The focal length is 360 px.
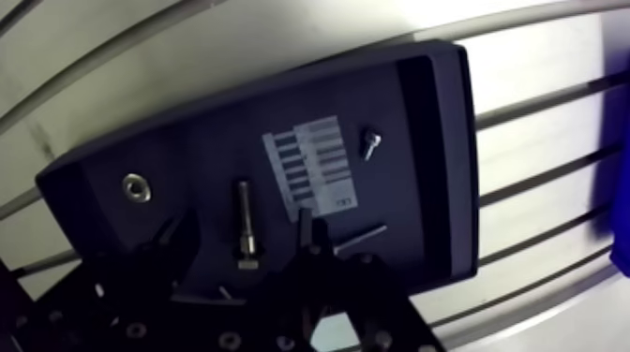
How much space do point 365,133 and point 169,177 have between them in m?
0.100

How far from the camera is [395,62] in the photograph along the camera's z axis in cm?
15.0

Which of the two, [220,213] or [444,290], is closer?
[220,213]

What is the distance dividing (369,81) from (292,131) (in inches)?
1.65

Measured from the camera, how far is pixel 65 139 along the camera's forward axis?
0.547 ft

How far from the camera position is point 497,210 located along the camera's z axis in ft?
0.654

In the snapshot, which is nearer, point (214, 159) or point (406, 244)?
point (214, 159)

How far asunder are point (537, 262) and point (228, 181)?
222mm

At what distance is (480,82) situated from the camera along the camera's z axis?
0.162 metres

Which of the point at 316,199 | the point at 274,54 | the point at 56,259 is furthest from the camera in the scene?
the point at 56,259

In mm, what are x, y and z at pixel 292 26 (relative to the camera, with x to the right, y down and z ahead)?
(-9, -71, 149)

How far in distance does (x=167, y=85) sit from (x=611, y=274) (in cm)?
37.0

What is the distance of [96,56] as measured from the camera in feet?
0.503

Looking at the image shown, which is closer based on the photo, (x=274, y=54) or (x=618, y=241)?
(x=274, y=54)

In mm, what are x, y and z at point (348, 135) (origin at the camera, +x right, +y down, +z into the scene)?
(17, -24, 166)

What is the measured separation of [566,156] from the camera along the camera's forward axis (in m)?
0.183

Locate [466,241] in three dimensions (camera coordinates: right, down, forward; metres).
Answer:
(0.080, 0.029, 0.172)

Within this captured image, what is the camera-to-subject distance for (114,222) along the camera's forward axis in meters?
0.185

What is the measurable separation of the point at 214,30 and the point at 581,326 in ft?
1.268

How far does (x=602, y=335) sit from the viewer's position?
27.4cm

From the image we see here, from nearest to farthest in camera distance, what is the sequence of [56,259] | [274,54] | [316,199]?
[274,54], [316,199], [56,259]

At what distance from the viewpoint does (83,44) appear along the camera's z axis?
143 millimetres

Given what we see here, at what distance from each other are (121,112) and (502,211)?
0.225 m
